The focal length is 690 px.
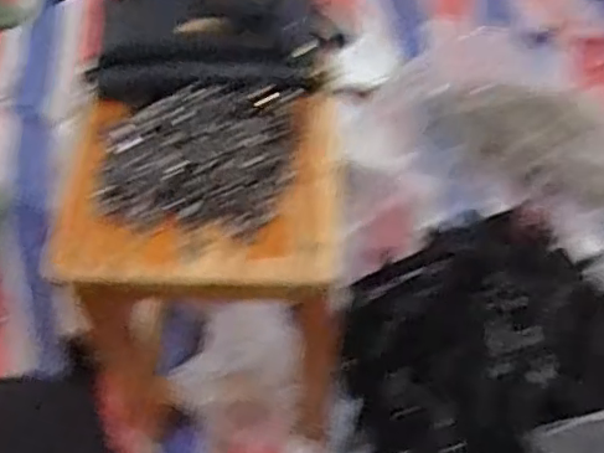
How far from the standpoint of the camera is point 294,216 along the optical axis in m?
0.545

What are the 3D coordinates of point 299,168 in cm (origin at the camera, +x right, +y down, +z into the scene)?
(-0.3, -4.7, 56.7)

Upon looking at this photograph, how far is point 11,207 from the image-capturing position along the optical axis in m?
0.963

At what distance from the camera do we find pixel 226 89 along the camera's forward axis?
609 mm

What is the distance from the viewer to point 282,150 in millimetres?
575

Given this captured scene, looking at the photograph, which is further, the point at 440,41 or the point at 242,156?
the point at 440,41

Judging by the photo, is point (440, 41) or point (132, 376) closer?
point (132, 376)

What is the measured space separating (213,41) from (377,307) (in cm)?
43.6

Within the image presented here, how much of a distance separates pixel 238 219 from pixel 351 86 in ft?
1.904

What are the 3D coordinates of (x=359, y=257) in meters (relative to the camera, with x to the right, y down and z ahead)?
(0.074, 0.041, 0.937)

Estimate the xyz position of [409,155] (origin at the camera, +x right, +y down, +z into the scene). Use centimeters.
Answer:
(15.0, -10.0, 100.2)

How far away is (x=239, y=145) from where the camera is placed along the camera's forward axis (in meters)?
0.574

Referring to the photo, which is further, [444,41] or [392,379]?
[444,41]

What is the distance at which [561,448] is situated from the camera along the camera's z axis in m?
0.668

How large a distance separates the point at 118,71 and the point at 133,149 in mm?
90

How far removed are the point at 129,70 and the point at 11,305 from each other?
0.477m

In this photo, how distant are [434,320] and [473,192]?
0.746 feet

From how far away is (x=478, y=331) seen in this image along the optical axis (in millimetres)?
808

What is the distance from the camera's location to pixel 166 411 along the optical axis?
2.557ft

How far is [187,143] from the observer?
56.6 cm

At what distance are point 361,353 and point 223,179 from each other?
0.403 metres

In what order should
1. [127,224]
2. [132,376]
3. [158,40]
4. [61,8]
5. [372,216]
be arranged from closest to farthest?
1. [127,224]
2. [158,40]
3. [132,376]
4. [372,216]
5. [61,8]

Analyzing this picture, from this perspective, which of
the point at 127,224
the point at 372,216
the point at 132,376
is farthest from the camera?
the point at 372,216
